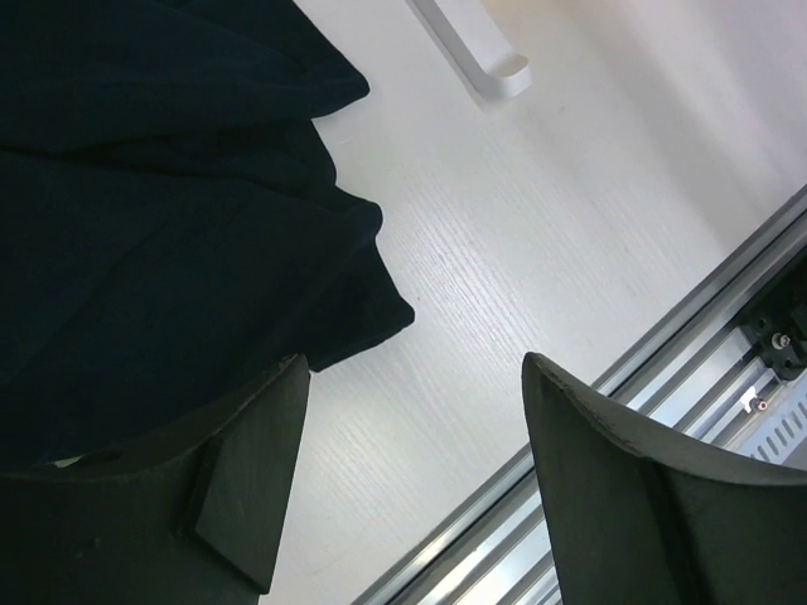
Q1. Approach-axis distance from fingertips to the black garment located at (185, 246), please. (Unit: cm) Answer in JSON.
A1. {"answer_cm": 10.6}

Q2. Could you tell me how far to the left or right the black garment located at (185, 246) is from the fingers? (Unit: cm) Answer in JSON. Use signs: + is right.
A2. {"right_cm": -11.9}

